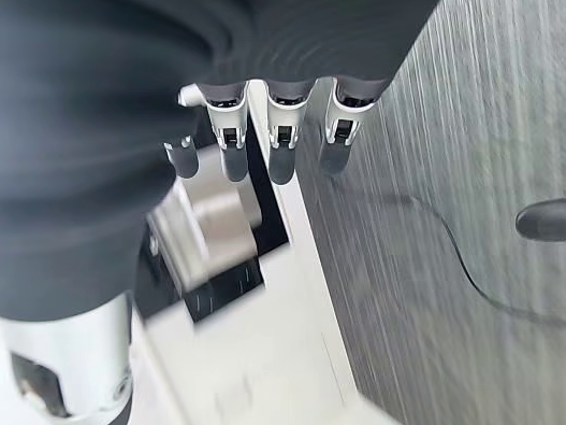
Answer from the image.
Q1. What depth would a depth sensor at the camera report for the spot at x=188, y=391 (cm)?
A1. 113.2 centimetres.

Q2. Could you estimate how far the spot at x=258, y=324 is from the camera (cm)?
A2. 101.3 centimetres.

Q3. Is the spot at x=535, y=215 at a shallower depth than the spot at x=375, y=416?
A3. Yes.

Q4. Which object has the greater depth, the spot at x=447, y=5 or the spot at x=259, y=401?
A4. The spot at x=259, y=401.

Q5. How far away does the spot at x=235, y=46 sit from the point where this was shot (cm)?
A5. 6.4 centimetres.

